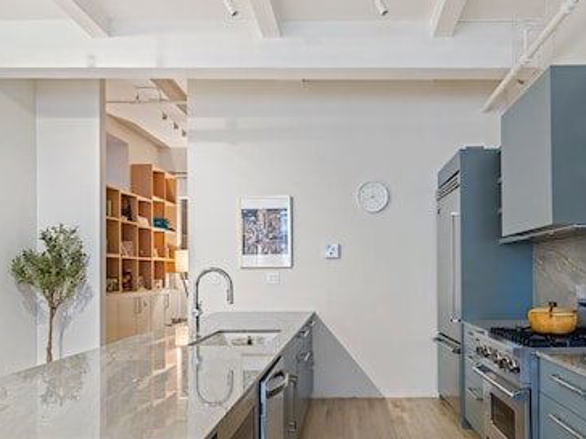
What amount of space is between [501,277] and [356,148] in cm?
196

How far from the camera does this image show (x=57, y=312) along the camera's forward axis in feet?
18.1

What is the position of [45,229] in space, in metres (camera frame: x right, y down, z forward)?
(-2.37, 0.11, 5.61)

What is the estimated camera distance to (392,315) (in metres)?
5.16

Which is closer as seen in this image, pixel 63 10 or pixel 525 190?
pixel 525 190

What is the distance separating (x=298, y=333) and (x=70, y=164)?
338cm

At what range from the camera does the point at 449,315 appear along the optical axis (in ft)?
14.5

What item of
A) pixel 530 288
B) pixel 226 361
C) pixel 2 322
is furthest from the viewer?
pixel 2 322

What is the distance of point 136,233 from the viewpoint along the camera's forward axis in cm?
765

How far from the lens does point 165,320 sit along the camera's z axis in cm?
829

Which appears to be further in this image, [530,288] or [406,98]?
[406,98]

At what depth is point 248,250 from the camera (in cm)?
532

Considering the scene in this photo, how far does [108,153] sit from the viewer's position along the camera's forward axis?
787 centimetres

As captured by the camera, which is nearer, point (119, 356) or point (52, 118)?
point (119, 356)

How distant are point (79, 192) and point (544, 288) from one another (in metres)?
4.36

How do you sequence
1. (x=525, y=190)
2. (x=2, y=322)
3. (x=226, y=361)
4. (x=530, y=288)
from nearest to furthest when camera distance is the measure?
(x=226, y=361) < (x=525, y=190) < (x=530, y=288) < (x=2, y=322)

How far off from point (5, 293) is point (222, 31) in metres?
3.07

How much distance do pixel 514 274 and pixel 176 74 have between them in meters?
3.13

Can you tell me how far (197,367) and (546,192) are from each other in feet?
6.24

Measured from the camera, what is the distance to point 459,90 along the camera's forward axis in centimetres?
528

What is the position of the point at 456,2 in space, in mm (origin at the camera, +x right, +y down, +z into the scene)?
(1133, -1490, 3764)

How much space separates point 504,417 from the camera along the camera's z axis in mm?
2811

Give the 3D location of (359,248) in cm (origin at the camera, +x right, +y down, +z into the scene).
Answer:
(66, 29, 525)
